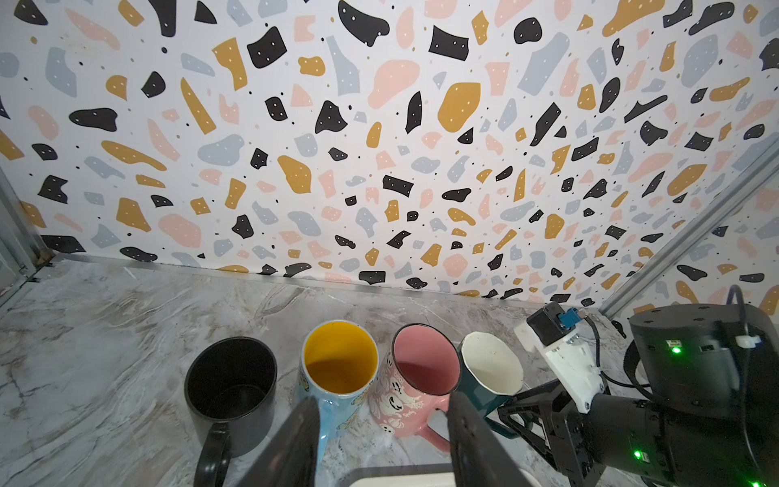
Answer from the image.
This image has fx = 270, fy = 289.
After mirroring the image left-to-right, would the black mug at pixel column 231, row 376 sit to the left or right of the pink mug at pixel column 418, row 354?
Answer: right
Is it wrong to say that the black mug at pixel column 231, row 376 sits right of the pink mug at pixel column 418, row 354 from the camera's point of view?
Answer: yes
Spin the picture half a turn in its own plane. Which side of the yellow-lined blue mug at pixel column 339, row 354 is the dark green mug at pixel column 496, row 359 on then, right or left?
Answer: left
